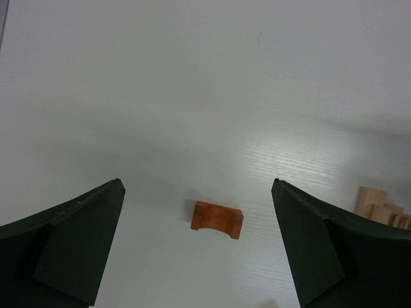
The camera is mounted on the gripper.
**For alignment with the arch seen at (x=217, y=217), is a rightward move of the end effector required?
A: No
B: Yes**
B

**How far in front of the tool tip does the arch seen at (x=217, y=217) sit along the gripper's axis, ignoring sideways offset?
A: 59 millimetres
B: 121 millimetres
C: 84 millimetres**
A

